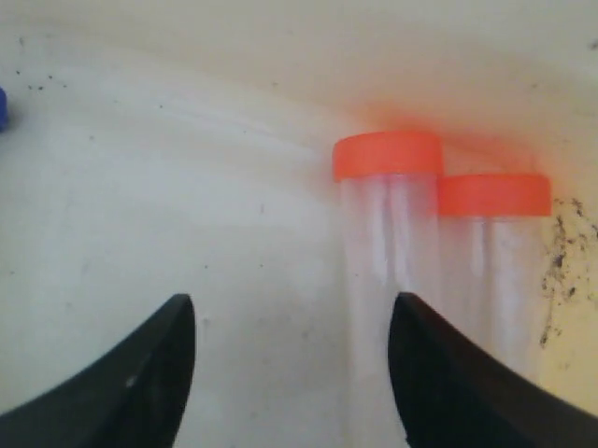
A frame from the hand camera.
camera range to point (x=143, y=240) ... 6 in
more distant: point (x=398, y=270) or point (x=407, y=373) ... point (x=398, y=270)
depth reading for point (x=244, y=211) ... 6 in
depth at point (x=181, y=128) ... 6 in
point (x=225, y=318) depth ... 6 in
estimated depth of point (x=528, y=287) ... 6 in
